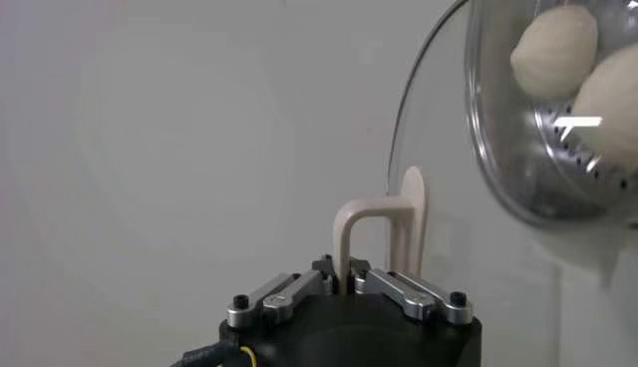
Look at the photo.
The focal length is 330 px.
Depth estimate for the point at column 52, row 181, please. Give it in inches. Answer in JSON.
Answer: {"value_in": 26.2}
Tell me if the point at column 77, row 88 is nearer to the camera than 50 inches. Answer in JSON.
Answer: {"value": true}
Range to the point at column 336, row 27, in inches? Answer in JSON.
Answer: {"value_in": 22.1}
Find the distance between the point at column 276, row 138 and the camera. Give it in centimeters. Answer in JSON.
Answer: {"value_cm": 59.9}
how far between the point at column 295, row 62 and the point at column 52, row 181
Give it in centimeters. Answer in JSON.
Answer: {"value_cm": 55.5}
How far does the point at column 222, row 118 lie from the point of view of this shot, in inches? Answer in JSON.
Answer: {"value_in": 23.9}
